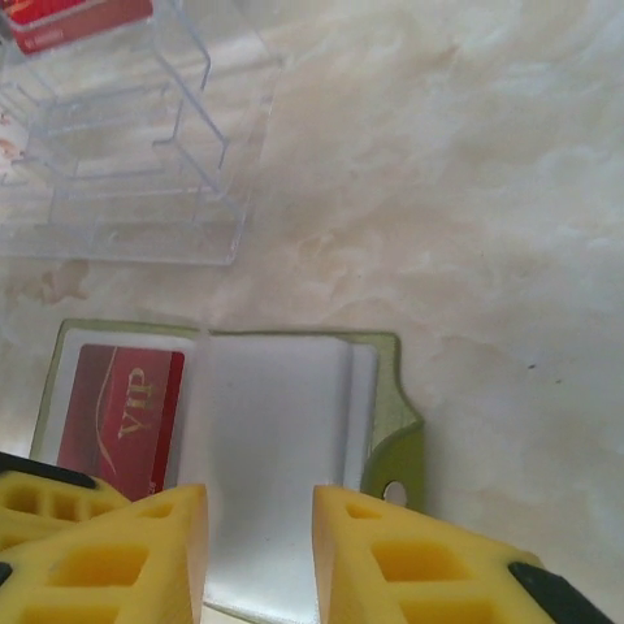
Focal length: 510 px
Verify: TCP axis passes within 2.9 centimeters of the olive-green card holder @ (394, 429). No.
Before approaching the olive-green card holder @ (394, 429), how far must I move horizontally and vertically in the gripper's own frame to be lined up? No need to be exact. 5 centimeters right, 4 centimeters down.
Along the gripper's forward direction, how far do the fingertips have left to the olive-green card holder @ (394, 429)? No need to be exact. 7 centimeters.
